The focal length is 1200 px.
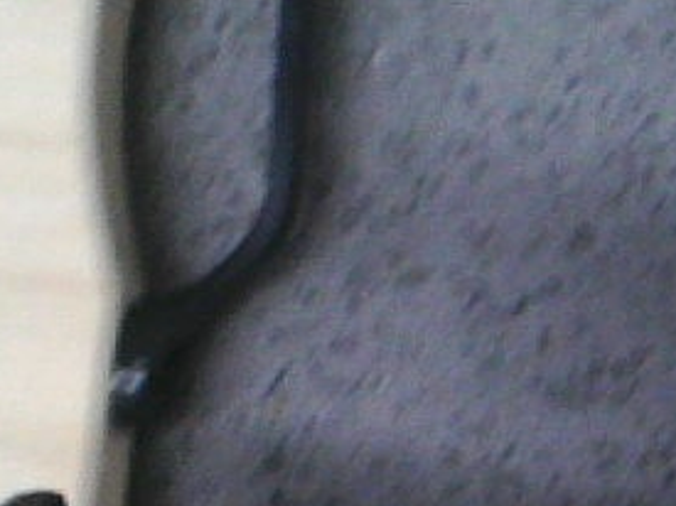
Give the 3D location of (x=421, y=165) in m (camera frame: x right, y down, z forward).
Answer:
(0.012, -0.013, 0.175)

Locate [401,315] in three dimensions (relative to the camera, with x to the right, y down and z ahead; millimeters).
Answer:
(9, 9, 170)

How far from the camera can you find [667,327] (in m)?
0.167

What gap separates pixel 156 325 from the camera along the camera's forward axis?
0.523ft

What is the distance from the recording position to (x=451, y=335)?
0.169 meters

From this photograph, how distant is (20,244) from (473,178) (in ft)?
0.202

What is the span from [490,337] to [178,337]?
43 mm

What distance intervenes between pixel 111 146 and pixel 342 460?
5.3cm

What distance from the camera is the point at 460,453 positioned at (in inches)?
6.51

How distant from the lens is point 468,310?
0.170 meters

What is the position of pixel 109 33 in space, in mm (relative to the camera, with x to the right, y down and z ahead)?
(-30, -30, 168)

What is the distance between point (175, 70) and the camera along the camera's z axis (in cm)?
18.1

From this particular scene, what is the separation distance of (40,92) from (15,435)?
4.4cm

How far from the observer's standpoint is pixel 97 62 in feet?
0.541

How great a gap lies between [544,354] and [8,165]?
0.246 ft

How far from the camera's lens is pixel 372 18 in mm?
180

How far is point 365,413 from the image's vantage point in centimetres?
16.8
